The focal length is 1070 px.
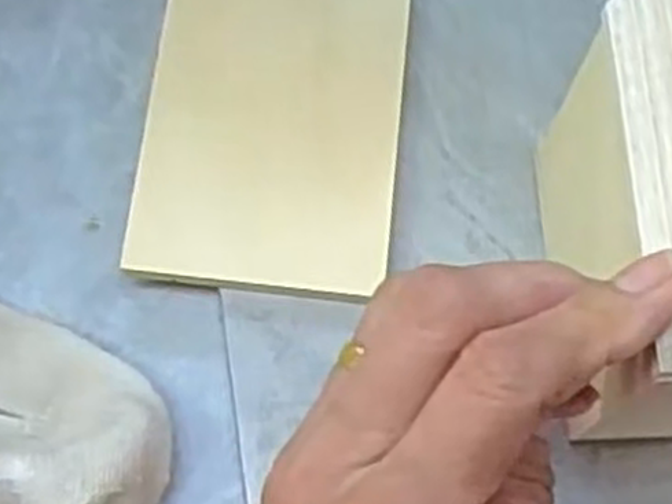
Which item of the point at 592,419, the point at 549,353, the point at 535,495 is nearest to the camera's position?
the point at 549,353

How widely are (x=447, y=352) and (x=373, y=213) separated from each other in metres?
0.105

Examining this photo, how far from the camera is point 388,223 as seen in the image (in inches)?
11.96

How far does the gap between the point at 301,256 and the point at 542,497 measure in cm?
10.7

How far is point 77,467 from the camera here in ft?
0.857

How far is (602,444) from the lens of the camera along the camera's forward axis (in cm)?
29.2

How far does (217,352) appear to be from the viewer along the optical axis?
0.991 feet

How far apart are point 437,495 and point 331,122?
0.148m

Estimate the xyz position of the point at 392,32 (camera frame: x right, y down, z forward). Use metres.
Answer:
(0.017, -0.067, 0.323)

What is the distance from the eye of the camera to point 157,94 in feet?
1.031

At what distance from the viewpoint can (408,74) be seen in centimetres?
32.5

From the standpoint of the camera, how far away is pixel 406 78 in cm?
32.4

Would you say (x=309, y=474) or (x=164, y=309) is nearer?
(x=309, y=474)

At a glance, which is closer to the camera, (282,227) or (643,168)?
(643,168)

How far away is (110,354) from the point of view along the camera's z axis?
0.300 meters

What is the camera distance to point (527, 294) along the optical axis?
21.4 centimetres

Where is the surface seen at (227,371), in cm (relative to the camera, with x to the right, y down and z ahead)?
(-3.0, 3.3, 29.9)

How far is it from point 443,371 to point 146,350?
0.125 meters

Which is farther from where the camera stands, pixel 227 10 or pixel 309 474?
pixel 227 10

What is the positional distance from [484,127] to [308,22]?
0.203ft

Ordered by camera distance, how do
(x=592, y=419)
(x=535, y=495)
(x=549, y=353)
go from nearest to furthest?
(x=549, y=353)
(x=535, y=495)
(x=592, y=419)

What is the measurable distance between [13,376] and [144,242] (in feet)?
0.170

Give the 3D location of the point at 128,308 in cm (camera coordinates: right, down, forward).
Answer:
(-6.0, 1.6, 30.9)
